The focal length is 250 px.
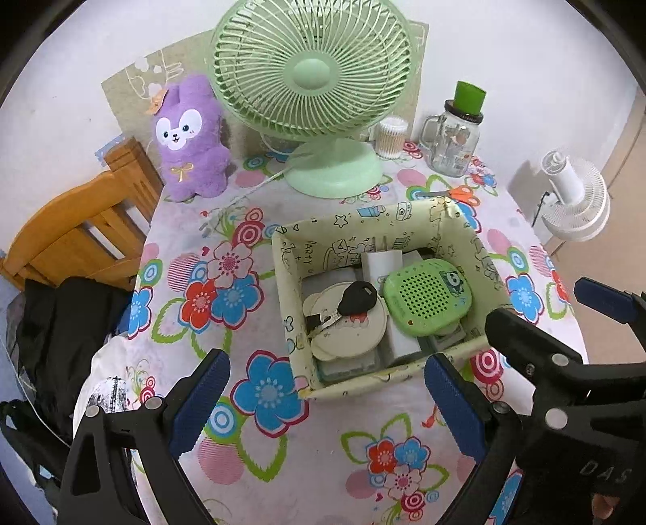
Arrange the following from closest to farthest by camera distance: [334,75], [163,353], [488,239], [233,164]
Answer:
[334,75] < [163,353] < [488,239] < [233,164]

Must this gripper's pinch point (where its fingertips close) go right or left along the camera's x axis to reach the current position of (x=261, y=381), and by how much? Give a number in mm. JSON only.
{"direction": "left", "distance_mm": 70}

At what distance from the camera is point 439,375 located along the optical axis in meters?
0.096

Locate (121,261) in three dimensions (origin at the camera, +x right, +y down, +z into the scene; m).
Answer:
(-0.612, -0.061, 0.557)

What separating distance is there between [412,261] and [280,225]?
0.192 m

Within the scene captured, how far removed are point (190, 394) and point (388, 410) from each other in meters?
0.215

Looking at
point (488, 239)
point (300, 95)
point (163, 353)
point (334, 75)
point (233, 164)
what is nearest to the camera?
point (334, 75)

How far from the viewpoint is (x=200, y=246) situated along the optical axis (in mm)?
338

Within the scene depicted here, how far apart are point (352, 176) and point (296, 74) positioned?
220 millimetres

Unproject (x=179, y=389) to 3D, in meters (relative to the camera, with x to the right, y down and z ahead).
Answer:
(-0.055, 0.041, 0.076)

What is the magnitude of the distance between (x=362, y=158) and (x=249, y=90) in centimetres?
25.2

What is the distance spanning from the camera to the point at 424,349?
0.238 meters

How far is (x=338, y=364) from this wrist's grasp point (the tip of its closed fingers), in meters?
0.097

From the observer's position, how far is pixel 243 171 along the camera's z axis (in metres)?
0.421

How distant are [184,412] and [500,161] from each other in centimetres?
84.4

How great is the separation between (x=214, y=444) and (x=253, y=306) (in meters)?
0.173

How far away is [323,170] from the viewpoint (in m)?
0.376

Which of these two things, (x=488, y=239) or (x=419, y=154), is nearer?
(x=488, y=239)

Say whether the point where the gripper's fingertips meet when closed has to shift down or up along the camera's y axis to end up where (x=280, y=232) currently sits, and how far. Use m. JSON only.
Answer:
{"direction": "up", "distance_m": 0.079}

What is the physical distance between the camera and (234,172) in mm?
422

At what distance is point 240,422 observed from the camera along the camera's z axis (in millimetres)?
226

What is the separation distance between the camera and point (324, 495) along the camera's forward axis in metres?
0.186

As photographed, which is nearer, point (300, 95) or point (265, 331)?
point (300, 95)

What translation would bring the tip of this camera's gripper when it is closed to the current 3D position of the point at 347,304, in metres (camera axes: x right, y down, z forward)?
(0.020, -0.014, 0.095)

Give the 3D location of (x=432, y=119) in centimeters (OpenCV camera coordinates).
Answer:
(18.9, -28.7, 33.9)

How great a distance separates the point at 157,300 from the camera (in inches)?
11.74

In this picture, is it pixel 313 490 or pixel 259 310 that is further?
pixel 259 310
